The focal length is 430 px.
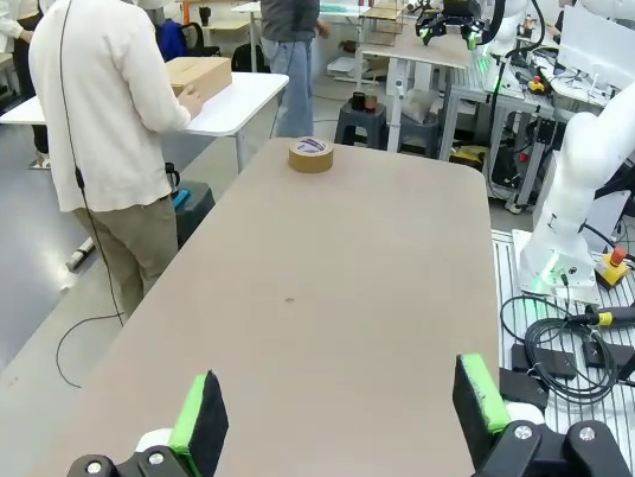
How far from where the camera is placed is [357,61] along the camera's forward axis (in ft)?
13.23

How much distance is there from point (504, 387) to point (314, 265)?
0.43 metres

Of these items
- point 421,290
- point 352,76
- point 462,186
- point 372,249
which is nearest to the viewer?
point 421,290

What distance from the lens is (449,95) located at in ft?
7.25

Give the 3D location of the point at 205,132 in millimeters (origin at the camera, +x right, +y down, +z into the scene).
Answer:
(-338, -325, 1248)

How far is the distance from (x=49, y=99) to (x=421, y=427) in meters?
1.10

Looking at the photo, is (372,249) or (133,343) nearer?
(133,343)

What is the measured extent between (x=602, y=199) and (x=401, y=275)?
1.86m

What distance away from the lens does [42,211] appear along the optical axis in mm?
2414

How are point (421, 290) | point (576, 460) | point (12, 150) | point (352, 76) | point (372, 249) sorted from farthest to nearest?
point (352, 76) > point (12, 150) > point (372, 249) > point (421, 290) > point (576, 460)

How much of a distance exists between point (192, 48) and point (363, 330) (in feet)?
10.88

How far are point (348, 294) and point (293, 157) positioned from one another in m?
0.43

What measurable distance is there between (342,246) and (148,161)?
59.8 centimetres

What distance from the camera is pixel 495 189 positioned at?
8.205 feet

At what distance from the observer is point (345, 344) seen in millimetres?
642

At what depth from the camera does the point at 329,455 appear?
0.50 metres

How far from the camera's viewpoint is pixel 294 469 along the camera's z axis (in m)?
0.48

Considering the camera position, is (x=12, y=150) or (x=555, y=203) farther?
(x=12, y=150)

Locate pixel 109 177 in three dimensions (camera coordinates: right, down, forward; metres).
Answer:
(-0.540, -0.162, 1.020)

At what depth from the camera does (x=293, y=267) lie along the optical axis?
774 mm

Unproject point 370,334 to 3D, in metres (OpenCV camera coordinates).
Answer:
(0.084, 0.149, 0.660)

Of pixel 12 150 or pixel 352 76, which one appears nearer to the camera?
pixel 12 150

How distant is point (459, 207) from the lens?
3.100 ft
